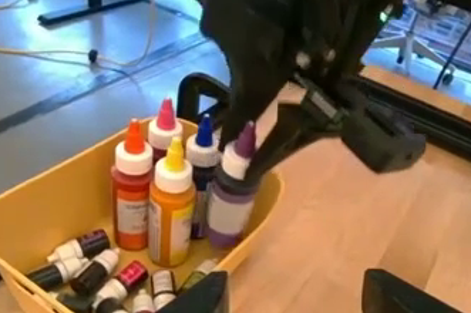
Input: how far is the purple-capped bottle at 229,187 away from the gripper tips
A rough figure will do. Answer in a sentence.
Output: It's 0.23 meters.
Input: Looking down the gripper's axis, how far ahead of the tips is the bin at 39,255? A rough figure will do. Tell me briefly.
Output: 0.23 meters in the pointing direction.
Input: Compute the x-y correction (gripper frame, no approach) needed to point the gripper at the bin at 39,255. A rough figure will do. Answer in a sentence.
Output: Aligning the claw with the bin at 39,255 in the gripper frame takes 0.18 meters to the left and 0.10 meters down.
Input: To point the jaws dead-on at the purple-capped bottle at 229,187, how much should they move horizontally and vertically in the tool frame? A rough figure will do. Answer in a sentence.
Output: Go 0.03 meters to the left and 0.04 meters down.
